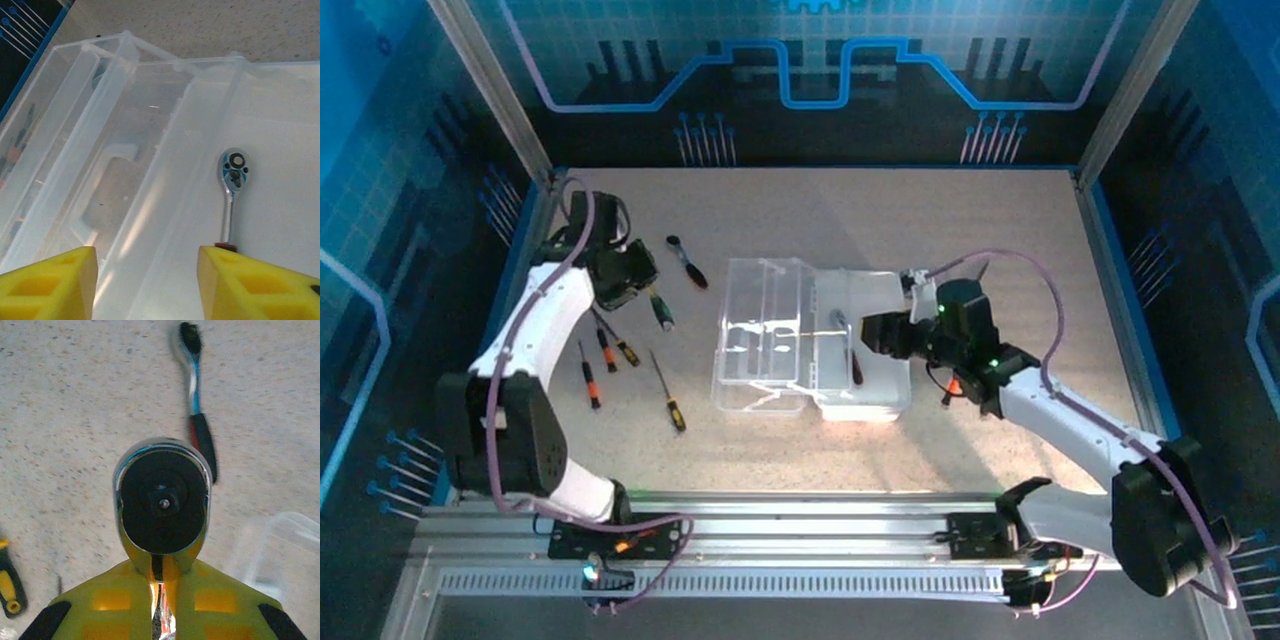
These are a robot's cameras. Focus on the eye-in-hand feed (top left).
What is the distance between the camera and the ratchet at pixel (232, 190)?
22.9 cm
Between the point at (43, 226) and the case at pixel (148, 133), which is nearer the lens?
The point at (43, 226)
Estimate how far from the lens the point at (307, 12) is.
28.5 cm
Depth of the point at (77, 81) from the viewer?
24.0 cm
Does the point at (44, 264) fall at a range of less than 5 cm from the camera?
Nope
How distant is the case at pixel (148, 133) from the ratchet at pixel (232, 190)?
13.9 cm
